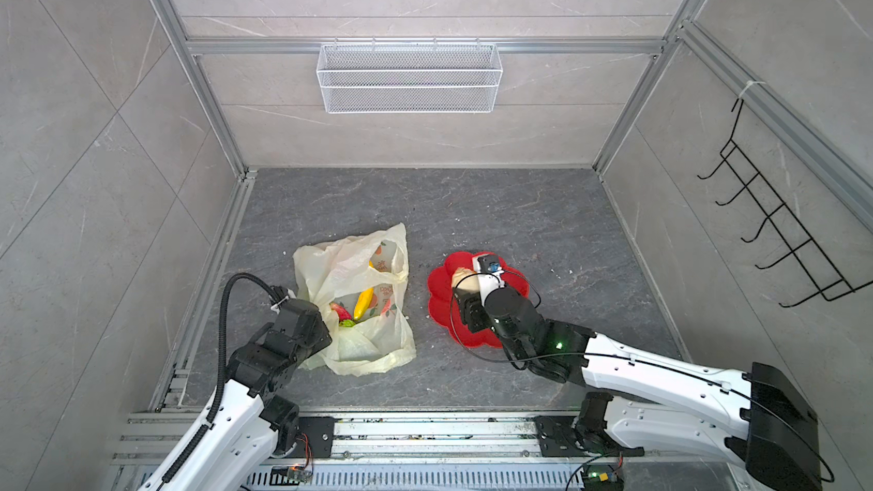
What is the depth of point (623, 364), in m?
0.515
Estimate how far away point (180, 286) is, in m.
0.947
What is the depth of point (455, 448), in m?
0.742
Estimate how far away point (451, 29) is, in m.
0.917
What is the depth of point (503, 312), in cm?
57.7
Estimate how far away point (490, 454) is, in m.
0.742
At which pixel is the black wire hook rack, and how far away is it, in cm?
(833, 286), 58.9 cm
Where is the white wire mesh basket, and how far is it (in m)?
(349, 83), 0.952 m
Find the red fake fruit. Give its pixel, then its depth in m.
(343, 314), 0.891 m
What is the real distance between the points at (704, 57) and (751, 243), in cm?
40.2
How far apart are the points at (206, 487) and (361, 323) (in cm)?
37.8
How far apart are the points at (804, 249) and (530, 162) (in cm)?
69.5
